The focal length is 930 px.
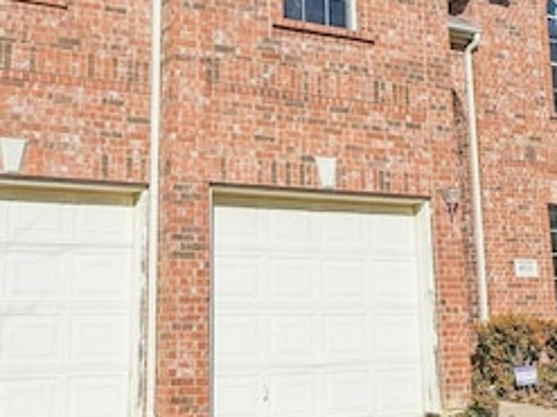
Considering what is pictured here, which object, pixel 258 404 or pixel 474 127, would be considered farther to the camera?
pixel 474 127

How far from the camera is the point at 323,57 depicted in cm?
1088

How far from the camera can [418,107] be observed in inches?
453

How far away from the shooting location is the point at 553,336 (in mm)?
12728

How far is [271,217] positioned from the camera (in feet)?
34.7

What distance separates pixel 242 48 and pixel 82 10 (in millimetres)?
1805

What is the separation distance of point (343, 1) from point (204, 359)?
15.3 feet

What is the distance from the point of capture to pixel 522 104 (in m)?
14.5

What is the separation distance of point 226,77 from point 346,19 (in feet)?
6.54

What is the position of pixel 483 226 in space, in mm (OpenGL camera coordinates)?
(3022, -253, -13719)

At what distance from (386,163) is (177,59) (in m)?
2.87

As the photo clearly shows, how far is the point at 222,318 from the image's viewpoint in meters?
10.1

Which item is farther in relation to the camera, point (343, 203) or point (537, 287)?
point (537, 287)

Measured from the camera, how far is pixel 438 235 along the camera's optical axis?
447 inches

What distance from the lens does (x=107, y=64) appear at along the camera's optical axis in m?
10.2

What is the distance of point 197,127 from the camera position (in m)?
9.95

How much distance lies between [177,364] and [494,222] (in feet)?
20.3

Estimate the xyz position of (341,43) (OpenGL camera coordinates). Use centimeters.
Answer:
(76, 198, -1105)

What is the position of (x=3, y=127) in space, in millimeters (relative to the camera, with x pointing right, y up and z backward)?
(-2798, 838, -9539)

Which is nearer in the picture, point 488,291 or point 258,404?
point 258,404

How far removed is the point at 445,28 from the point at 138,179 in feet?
14.8
